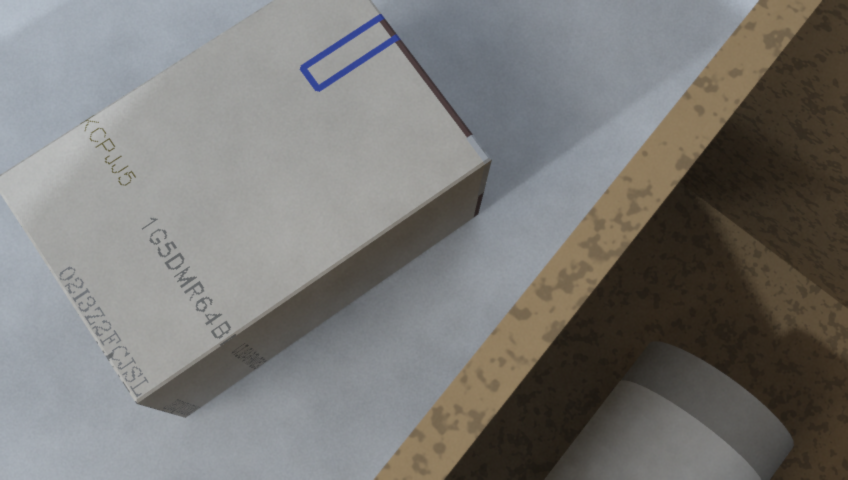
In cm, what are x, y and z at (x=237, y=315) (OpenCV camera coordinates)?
(-5.0, 2.0, 28.3)

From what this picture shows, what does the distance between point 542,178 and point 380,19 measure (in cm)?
8.8

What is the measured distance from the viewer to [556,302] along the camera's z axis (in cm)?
17.6

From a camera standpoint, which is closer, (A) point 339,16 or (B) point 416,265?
(A) point 339,16

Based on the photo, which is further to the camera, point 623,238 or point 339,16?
point 339,16

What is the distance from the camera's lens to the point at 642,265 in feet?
1.144

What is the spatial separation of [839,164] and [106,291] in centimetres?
19.7

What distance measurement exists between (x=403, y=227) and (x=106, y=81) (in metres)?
0.134

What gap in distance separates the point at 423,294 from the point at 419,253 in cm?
1.4

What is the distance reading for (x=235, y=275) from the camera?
11.23 inches

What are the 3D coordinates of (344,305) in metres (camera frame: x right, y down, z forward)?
(-0.026, 0.021, 0.344)

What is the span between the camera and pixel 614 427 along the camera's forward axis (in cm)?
29.7

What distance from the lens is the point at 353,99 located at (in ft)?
0.974

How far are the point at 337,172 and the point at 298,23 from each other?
46 millimetres

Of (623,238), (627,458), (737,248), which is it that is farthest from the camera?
(737,248)

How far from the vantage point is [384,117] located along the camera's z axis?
296 mm

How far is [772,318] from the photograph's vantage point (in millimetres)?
345

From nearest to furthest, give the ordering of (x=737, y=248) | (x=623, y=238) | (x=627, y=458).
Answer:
(x=623, y=238) → (x=627, y=458) → (x=737, y=248)

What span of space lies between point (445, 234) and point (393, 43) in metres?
0.074

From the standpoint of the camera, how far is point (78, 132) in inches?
11.57

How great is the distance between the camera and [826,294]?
34.7cm

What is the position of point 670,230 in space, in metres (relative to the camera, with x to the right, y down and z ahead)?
(0.082, -0.003, 0.351)
